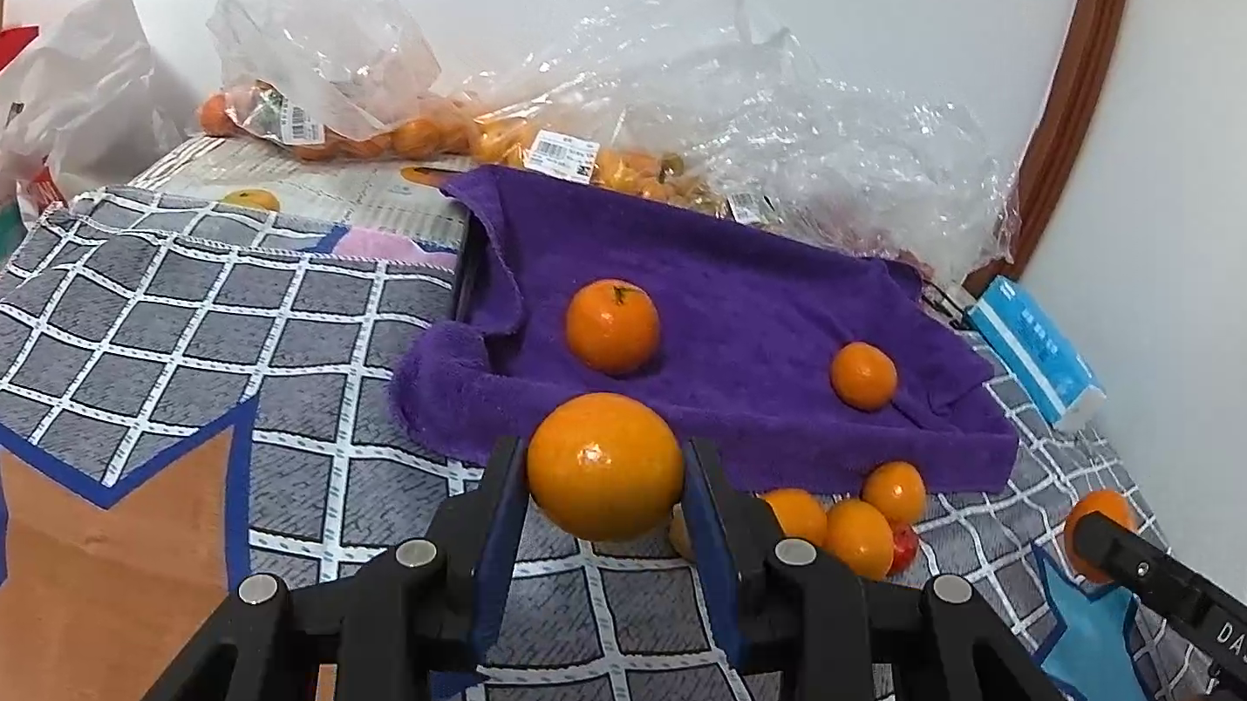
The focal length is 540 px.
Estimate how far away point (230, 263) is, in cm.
22.7
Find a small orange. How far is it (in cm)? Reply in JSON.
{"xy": [604, 466], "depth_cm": 10.4}
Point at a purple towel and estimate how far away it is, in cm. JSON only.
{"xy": [759, 309], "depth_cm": 34.7}
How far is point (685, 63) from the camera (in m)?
0.429
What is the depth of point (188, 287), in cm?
20.4
